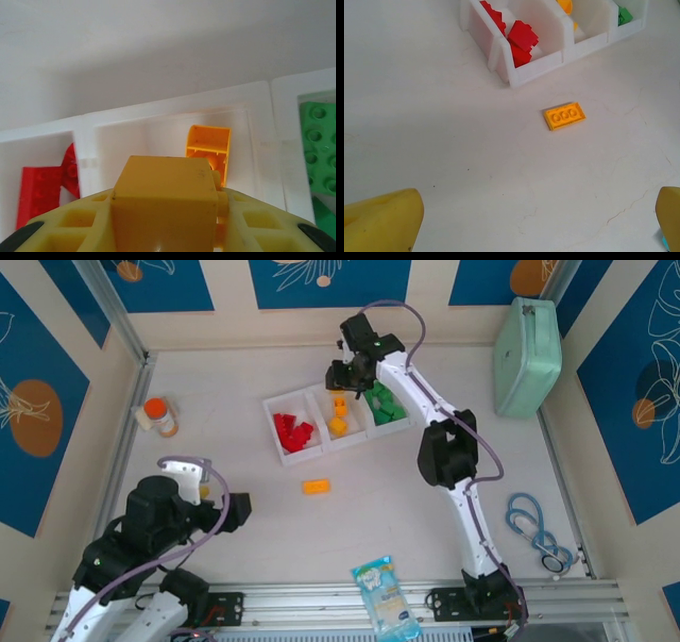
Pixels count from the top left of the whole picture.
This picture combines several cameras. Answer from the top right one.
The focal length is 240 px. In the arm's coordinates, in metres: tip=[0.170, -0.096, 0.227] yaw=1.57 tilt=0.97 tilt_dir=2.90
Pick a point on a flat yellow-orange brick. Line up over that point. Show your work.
Flat yellow-orange brick: pixel (565, 115)
Going straight down, the gripper lands at: (479, 224)
Gap right in the image ~ 0.116 m
Gap up in the image ~ 0.155 m
Image right, in the arm's axes = (cos(yaw), sin(yaw)) = (cos(1.57), sin(1.57)) = (0.001, 1.000)
Image up, in the arm's axes = (-sin(yaw), cos(yaw)) = (-1.000, 0.001)
Move = gap right * image right + gap up * image up = 0.116 * (0.001, 1.000) + 0.155 * (-1.000, 0.001) = (-0.155, 0.116) m
New position = tip + move = (0.170, -0.096) + (-0.155, 0.116) = (0.015, 0.020) m
Length of the move = sqrt((-0.155)**2 + 0.116**2) = 0.194 m
Lined up already (within 0.02 m)? 0.194 >= 0.02, so no
